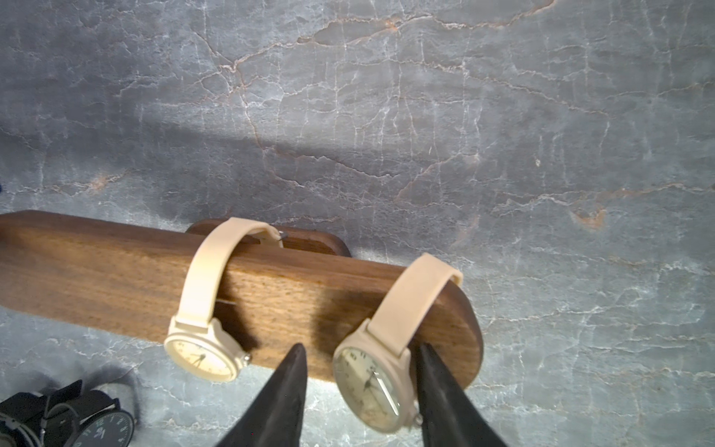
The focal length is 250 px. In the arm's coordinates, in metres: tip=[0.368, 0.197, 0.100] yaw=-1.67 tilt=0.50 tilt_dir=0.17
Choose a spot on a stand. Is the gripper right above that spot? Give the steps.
Stand: at (116, 270)
Spot straight below the gripper: (360, 360)
Error right in the image: about -0.110 m
Error up in the image: about 0.027 m
Image right, in the arm's axes = (cos(yaw), sin(yaw)) = (cos(-1.67), sin(-1.67)) = (-0.099, -0.995)
Image up, in the arm's axes = (-sin(yaw), cos(yaw)) = (0.995, -0.099)
Move = error right * image right + error up * image up = -0.110 * (-0.099, -0.995) + 0.027 * (0.995, -0.099) = (0.038, 0.107) m
Goal = tip + move = (0.368, 0.197) + (0.038, 0.107) = (0.406, 0.304) m
Distance to move = sqrt(0.038^2 + 0.107^2) = 0.114 m
Lined up (within 0.02 m)? 0.114 >= 0.02, so no
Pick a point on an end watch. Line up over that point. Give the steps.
End watch: at (371, 386)
Spot straight below the gripper: (360, 360)
Error right in the image: about 0.005 m
Error up in the image: about 0.000 m
Image right, in the arm's axes = (cos(yaw), sin(yaw)) = (cos(-1.67), sin(-1.67)) = (-0.099, -0.995)
Image up, in the arm's axes = (-sin(yaw), cos(yaw)) = (0.995, -0.099)
Move = error right * image right + error up * image up = 0.005 * (-0.099, -0.995) + 0.000 * (0.995, -0.099) = (0.000, -0.005) m
Goal = tip + move = (0.368, 0.197) + (0.000, -0.005) = (0.368, 0.192) m
Distance to move = sqrt(0.000^2 + (-0.005)^2) = 0.005 m
Already lined up (within 0.02 m)? 0.005 < 0.02, so yes
